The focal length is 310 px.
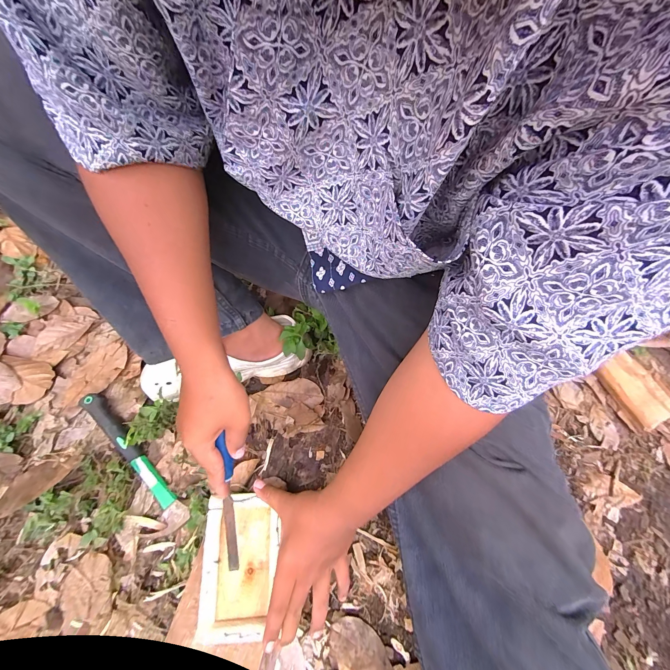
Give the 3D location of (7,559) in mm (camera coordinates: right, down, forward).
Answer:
(-446, 306, 418)

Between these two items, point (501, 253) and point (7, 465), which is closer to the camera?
point (501, 253)

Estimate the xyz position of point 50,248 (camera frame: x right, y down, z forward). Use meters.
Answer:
(-0.327, -0.099, 0.353)

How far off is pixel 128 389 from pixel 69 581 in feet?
0.873

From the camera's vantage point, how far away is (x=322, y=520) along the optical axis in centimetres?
32.5

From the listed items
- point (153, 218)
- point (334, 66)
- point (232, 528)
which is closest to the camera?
point (334, 66)

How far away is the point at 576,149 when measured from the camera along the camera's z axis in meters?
0.122

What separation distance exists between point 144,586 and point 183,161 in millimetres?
515

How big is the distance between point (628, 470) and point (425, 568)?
441mm

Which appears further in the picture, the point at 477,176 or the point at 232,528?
the point at 232,528

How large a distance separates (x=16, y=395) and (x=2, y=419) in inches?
1.69

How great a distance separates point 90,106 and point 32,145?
14.5cm

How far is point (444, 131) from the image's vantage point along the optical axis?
13.6cm

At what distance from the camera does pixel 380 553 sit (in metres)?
0.435

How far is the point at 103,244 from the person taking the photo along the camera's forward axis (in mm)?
347

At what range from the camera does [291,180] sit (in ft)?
0.757

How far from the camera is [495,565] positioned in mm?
263

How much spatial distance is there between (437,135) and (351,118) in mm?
69

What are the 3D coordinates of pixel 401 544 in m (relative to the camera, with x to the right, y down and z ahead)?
(0.072, 0.225, 0.329)

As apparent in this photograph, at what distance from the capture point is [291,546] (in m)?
0.343

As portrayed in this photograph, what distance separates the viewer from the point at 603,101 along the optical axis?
0.100 metres

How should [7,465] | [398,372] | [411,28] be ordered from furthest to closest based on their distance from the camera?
[7,465] → [398,372] → [411,28]

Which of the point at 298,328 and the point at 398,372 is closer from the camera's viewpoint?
the point at 398,372
